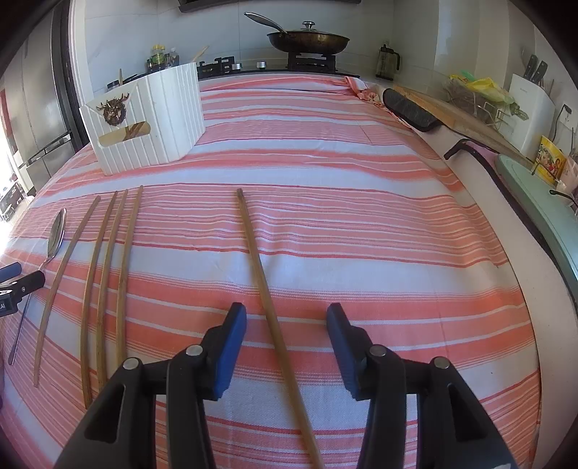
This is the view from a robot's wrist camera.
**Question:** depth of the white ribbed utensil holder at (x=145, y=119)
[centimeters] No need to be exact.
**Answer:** 19 cm

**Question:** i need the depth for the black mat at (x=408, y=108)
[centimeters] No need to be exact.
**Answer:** 31 cm

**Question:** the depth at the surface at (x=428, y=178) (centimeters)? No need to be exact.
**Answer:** 21 cm

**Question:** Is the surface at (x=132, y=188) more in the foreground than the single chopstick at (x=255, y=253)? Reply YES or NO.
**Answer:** NO

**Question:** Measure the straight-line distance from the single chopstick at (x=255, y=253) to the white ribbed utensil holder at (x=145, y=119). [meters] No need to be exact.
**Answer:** 0.22 m

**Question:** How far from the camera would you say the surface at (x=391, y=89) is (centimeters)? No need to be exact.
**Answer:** 38 cm

